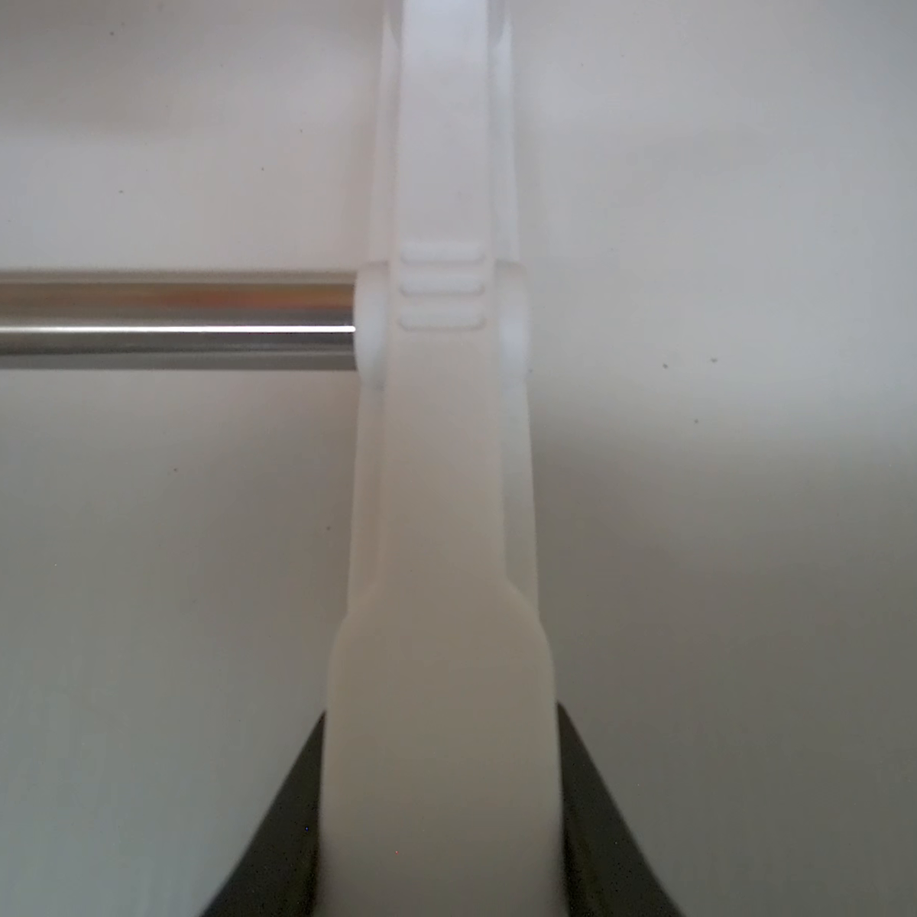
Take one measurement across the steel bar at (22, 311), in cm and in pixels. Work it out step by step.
Physical size ≈ 2.4 cm
Endpoints: (22, 273), (22, 367)
Apparent size = 367 - 273 = 94 px
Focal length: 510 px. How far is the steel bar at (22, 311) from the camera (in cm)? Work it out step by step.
Distance = focal length × physical size / apparent size = 510 × 2.4 / 94 = 13.0 cm
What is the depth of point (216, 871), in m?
0.101
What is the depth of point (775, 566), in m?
0.115
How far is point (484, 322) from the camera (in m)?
0.096
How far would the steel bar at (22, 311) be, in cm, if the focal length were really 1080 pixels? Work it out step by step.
Distance = focal length × physical size / apparent size = 1080 × 2.4 / 94 = 27.6 cm
